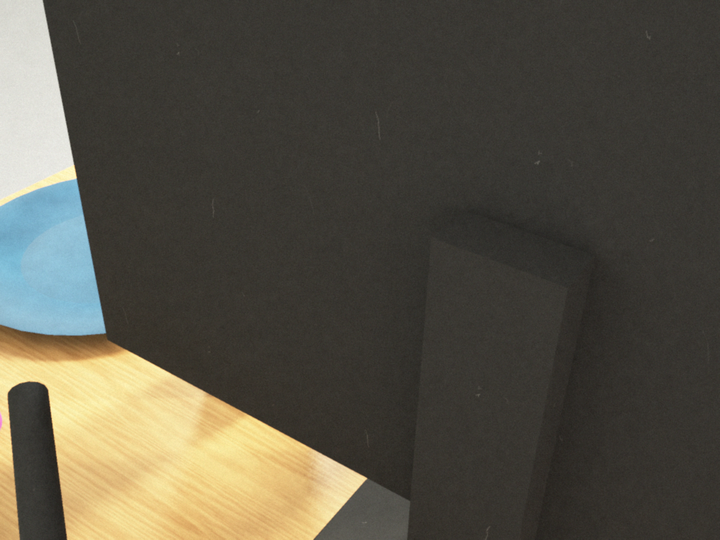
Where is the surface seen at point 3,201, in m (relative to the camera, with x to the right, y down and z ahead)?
(-0.363, -0.070, 0.883)

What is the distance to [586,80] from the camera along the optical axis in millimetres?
290

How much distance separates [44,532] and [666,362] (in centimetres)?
29.9

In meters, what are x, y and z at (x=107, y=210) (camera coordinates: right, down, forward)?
(-0.143, -0.034, 0.489)

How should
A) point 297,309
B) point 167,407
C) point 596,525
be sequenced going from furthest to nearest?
point 167,407 → point 297,309 → point 596,525

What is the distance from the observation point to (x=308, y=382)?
458 mm

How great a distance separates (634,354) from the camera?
0.331 metres

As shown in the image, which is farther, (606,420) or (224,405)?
(224,405)

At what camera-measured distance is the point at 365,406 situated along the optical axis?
0.440 metres

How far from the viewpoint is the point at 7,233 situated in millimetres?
815

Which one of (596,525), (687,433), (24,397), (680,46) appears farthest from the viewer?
(24,397)

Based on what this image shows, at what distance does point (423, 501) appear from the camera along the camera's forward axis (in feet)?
1.332

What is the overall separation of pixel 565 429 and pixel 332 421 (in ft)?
0.453

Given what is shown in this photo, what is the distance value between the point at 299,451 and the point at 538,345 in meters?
0.326

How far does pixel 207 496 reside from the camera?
1.895ft

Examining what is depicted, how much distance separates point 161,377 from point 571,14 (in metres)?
0.479

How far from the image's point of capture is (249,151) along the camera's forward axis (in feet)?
1.312

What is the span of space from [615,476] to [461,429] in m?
0.068

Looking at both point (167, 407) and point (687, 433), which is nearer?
point (687, 433)

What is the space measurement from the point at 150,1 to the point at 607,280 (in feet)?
0.768

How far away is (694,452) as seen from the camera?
337mm

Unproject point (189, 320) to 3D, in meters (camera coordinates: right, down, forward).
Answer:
(-0.097, 0.029, 0.494)
